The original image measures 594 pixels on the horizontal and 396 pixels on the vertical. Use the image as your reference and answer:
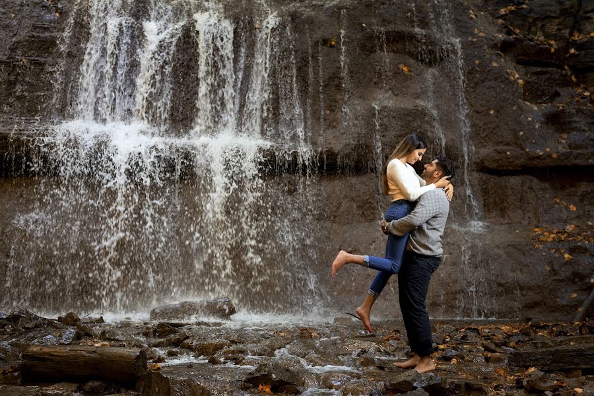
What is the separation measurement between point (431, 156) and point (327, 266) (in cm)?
318

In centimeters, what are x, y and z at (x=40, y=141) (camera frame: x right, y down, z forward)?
(-466, -103, 982)

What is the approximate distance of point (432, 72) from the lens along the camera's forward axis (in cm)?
1177

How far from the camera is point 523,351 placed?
507cm

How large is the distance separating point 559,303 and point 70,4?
11.7m

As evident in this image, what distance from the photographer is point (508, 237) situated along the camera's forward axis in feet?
33.6

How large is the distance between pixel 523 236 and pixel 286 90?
5.56 meters

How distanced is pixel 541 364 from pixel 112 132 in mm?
8412

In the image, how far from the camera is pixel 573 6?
13.2 metres

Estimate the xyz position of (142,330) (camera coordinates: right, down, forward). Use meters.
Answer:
(-1.91, 1.65, 6.69)

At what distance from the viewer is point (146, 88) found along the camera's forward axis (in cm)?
1115

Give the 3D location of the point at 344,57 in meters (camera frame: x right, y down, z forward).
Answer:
(1.02, -3.05, 11.68)

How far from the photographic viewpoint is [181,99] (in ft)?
36.6

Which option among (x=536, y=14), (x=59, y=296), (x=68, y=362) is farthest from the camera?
(x=536, y=14)

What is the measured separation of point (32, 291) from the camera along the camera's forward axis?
916 cm

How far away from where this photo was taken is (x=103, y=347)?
4.11 metres

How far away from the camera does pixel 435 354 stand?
569 centimetres

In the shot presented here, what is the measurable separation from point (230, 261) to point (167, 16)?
243 inches

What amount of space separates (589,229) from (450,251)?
2986mm

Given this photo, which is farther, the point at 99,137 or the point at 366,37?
the point at 366,37

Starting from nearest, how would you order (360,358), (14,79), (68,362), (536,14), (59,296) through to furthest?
(68,362)
(360,358)
(59,296)
(14,79)
(536,14)

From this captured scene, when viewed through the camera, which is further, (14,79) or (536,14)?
(536,14)

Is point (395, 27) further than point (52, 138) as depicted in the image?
Yes
